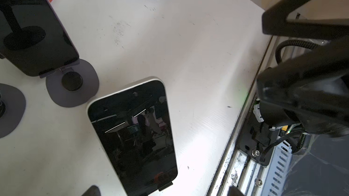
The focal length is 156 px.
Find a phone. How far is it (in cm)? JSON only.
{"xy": [134, 141], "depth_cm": 15.8}
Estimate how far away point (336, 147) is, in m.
0.344
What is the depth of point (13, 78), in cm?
26.0
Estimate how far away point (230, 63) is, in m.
0.350
